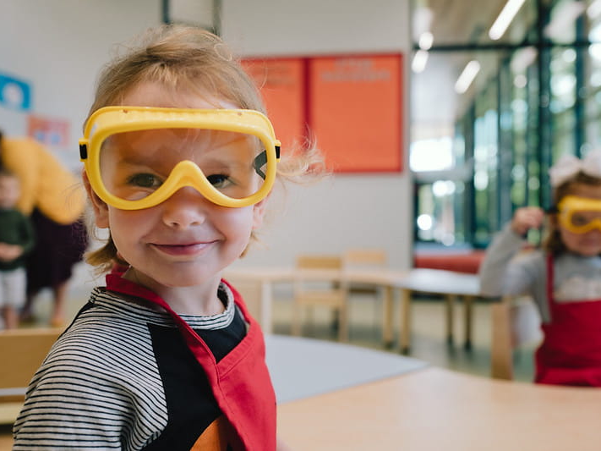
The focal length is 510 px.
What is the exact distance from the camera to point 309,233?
6.85 meters

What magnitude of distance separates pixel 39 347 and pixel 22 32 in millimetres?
5903

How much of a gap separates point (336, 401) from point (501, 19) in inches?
271

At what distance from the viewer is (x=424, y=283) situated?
4.09 m

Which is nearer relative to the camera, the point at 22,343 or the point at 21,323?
the point at 22,343

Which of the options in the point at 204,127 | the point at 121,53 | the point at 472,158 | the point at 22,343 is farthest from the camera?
the point at 472,158

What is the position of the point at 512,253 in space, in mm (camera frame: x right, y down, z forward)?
(796, 105, 1888)

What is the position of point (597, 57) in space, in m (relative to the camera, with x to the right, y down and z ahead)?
(3.72, -2.11, 6.29)

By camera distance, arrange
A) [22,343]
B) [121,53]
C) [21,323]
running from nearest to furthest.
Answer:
[121,53] → [22,343] → [21,323]

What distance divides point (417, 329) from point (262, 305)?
11.5 ft

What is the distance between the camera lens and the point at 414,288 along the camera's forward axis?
12.9 feet

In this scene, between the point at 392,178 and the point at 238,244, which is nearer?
the point at 238,244

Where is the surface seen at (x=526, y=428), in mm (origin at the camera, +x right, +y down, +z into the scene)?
(466, 419, 1038)

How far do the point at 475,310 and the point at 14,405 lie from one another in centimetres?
614

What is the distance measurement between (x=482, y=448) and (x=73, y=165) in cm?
628

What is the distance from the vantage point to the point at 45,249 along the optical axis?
4.87 meters

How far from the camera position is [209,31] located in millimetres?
846

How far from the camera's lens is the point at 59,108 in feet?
20.6

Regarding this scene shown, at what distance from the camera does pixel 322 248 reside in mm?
6848

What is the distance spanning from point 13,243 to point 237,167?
3.82 m

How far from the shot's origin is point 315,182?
1051 mm

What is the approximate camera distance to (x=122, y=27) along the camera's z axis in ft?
22.1
